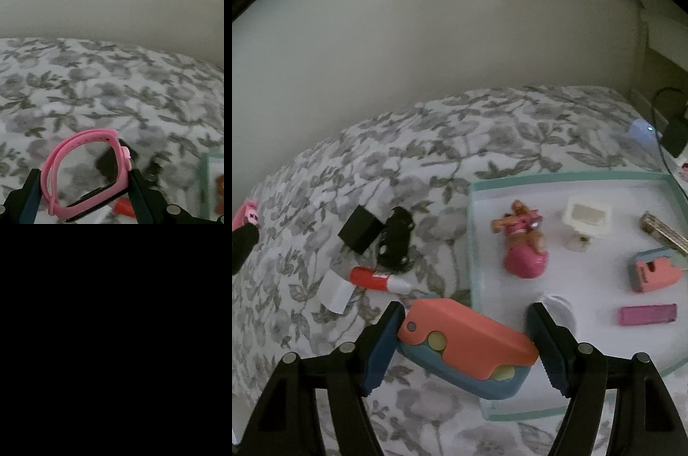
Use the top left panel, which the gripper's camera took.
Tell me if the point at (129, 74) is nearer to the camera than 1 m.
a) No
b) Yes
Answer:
b
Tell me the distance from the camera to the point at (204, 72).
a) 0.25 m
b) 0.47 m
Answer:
b
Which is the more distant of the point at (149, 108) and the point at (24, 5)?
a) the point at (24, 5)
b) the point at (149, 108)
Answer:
a
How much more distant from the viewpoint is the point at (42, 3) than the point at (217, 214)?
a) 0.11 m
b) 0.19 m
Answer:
b
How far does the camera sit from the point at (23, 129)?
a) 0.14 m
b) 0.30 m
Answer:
b
